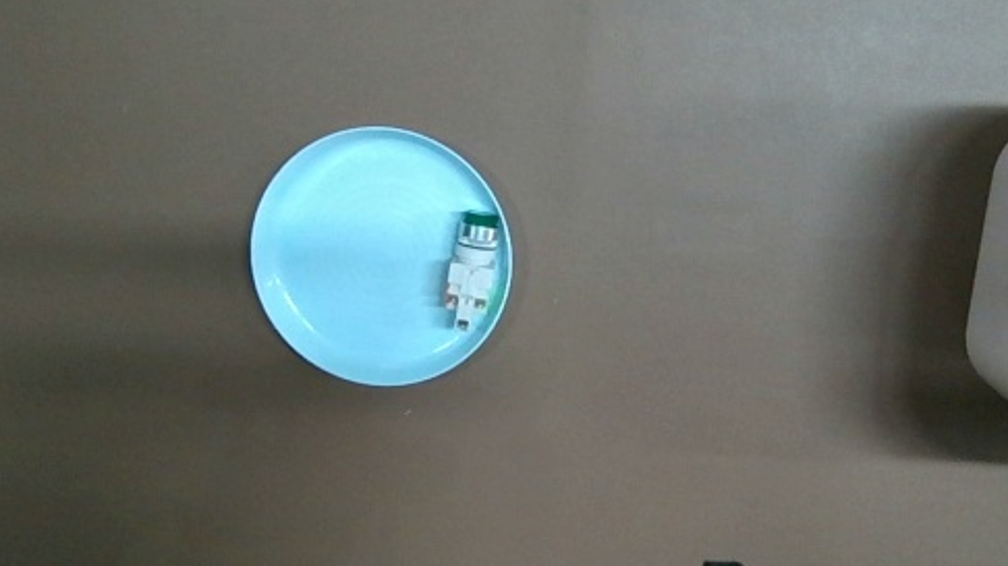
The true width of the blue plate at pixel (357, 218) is 18.5 centimetres.
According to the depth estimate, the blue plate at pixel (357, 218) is 57.5 centimetres from the camera.
